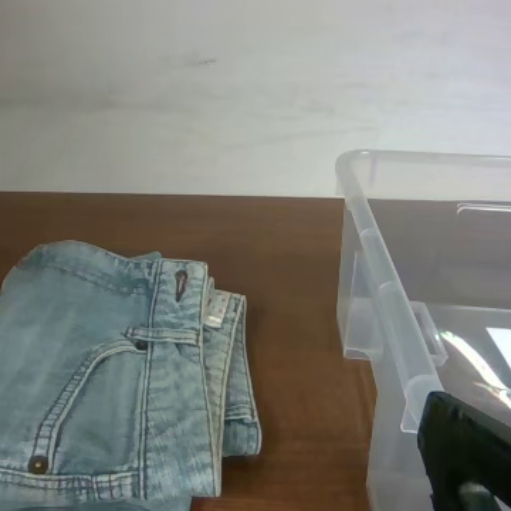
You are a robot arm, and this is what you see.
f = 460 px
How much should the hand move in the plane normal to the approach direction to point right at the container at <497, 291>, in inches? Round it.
The alignment correction needed for the container at <497, 291> in the gripper's own frame is 10 inches right and 5 inches down.

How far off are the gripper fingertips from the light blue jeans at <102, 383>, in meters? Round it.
Around 0.21 meters to the light blue jeans at <102, 383>.

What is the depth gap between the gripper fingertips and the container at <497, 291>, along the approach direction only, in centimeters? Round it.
Looks like 27 centimeters.

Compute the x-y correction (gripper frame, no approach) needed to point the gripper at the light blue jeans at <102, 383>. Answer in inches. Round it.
The sideways and vertical offset from the gripper's axis to the light blue jeans at <102, 383> is 2 inches left and 5 inches down.

